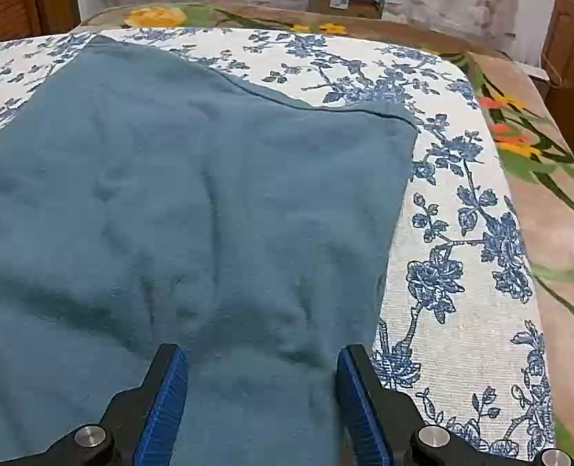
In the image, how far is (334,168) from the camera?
209mm

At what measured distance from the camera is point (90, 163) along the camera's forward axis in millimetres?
197

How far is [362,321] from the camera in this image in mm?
148

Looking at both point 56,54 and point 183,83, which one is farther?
point 56,54

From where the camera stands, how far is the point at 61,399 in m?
0.116

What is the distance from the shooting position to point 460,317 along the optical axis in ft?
0.521

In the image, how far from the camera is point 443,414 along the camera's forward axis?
0.128 m

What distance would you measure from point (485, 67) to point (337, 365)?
124.8 cm

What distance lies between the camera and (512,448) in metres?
0.116

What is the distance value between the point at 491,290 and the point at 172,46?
0.315 m

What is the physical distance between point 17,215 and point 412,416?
0.175 m

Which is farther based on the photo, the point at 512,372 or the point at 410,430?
the point at 512,372

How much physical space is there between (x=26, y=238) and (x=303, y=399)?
0.128m

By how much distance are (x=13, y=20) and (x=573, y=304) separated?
1.560m

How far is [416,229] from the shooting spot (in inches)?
7.60

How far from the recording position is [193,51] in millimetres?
335

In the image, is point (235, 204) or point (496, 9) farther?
point (496, 9)

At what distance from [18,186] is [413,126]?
222mm

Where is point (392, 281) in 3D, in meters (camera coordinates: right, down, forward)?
(0.043, 0.019, 0.169)

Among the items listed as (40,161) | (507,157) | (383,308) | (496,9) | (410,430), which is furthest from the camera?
(496,9)

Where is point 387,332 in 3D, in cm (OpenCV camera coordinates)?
(3.7, 3.6, 15.2)

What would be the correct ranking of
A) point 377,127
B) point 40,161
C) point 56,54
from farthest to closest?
point 56,54, point 377,127, point 40,161

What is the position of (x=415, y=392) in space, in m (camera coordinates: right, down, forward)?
(0.044, 0.053, 0.134)
